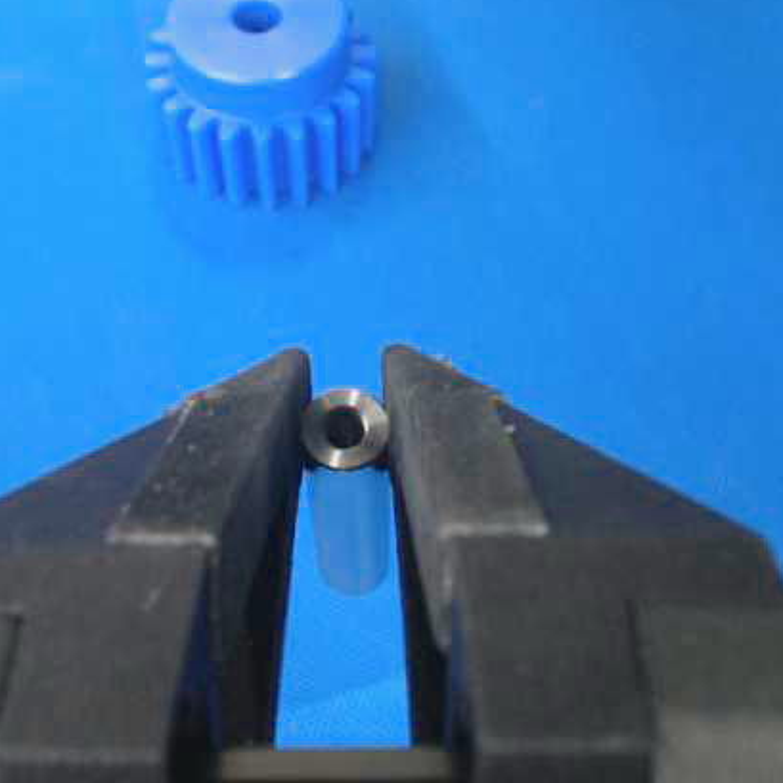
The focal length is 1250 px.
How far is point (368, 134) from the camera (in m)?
0.35
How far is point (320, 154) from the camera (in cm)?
34.0
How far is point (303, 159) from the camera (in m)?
0.34
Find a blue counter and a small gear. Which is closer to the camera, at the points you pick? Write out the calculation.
Blue counter: pixel (667, 152), depth ≈ 35.8 cm
Small gear: pixel (255, 79), depth ≈ 31.2 cm
Compare the depths: 31.2 < 35.8
Closer: small gear
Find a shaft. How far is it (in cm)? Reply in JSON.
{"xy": [343, 431], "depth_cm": 15.5}
